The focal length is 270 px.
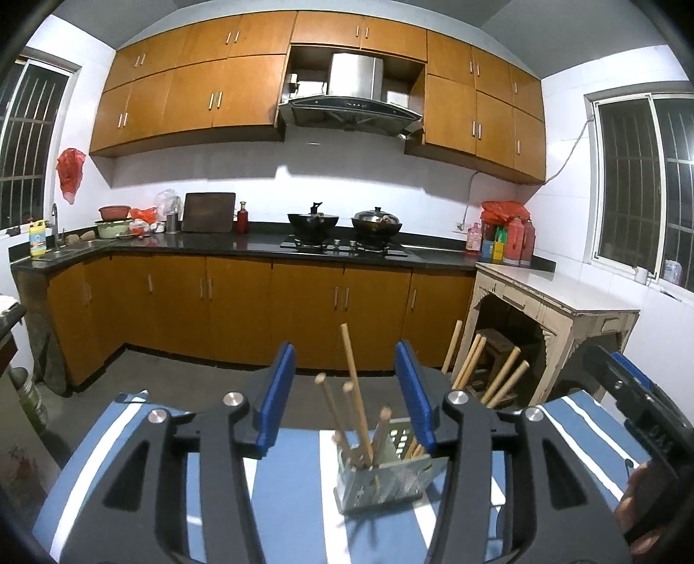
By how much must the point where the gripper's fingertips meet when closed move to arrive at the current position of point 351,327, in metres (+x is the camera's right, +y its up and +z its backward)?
(0.032, -0.215, -1.356)

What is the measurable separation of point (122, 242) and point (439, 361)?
227.1cm

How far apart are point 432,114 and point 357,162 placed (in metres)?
0.639

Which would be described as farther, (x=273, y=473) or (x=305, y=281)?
(x=305, y=281)

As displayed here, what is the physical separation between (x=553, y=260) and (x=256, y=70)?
2418 mm

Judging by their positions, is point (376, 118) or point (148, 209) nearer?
point (376, 118)

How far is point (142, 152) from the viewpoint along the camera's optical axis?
1524 millimetres

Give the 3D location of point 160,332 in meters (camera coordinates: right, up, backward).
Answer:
(-1.190, -0.320, -1.380)

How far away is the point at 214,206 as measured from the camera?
5.560 ft

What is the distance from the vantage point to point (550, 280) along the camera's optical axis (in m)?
1.145

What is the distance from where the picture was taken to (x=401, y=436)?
0.299 metres

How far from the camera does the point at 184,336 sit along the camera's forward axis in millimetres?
1401

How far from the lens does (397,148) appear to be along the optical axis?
1.766 m

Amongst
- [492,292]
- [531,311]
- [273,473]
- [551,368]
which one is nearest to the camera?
[273,473]

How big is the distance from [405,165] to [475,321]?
119.9cm

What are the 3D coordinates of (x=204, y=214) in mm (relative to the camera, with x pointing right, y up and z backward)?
(-1027, 495, -1690)

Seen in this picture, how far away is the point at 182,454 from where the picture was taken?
65 mm

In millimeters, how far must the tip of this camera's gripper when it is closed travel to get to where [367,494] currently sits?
255

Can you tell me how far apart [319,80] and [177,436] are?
2.152m

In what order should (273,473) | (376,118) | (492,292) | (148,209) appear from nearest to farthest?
(273,473)
(492,292)
(376,118)
(148,209)

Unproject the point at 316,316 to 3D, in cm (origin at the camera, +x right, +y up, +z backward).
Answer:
(-16.2, -18.6, -144.6)

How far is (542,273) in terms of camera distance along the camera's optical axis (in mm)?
1354

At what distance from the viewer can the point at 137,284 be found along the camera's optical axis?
4.167ft

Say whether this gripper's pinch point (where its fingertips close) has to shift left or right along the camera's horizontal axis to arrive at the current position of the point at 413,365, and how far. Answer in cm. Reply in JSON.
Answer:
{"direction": "right", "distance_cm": 2.8}

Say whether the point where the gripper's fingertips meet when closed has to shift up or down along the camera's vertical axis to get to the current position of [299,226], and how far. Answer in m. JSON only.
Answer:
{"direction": "up", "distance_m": 0.365}

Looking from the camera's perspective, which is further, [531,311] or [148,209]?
[148,209]

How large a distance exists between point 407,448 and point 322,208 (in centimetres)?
171.4
